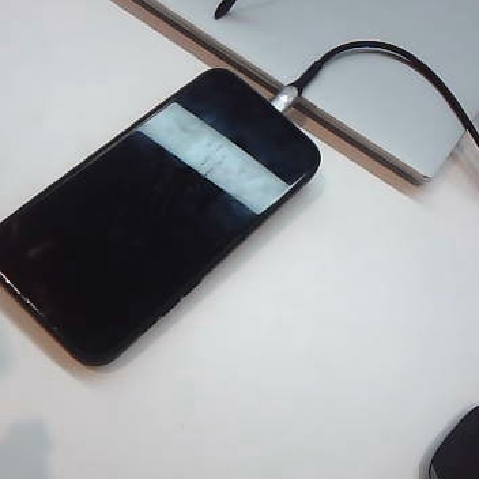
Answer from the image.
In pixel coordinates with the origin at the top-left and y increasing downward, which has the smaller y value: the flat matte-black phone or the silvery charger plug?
the silvery charger plug
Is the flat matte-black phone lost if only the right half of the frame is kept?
yes
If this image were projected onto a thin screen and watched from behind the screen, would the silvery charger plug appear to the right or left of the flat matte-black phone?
left
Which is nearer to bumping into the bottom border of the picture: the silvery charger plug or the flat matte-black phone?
the flat matte-black phone
